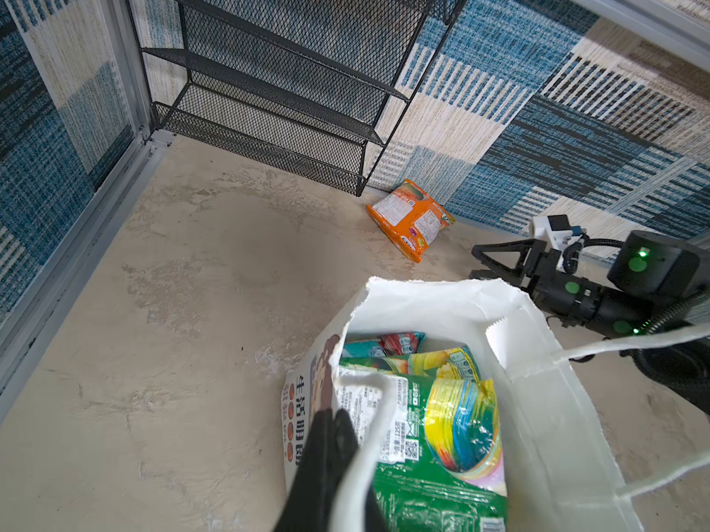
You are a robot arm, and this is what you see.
Can you tell how far the point at (397, 158) is from the camera? A rough figure will do. Reply in plain English. As far as I can tell, the point at (397, 158) is 61 cm from the camera.
Find the distance between the point at (30, 182) and the camera. A rough figure will do. Reply in plain English. The distance between the lens and the point at (30, 182) is 34 cm.
In this picture, how far from the camera is the point at (517, 150)? A rough figure will do. Reply in plain English. From where the picture was taken, the point at (517, 150) is about 59 cm away.
